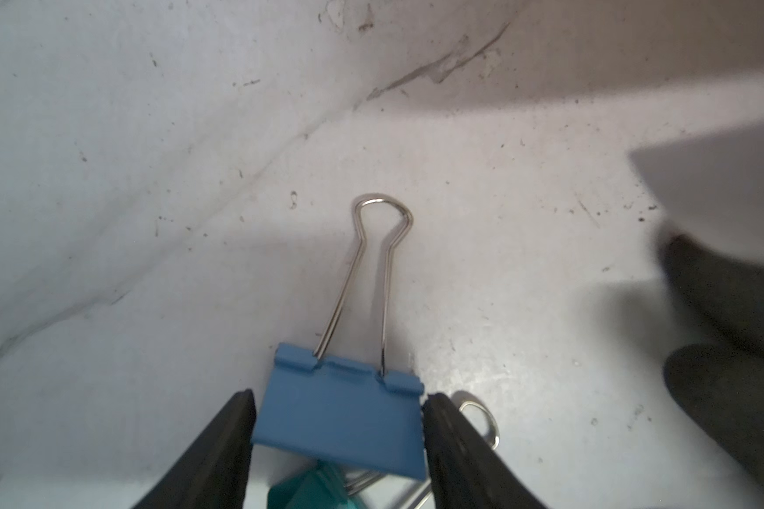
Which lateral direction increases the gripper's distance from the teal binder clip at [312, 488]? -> right
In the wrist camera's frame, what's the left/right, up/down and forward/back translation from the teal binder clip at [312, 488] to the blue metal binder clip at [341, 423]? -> 0.9 cm right, 2.4 cm up, 0.7 cm back
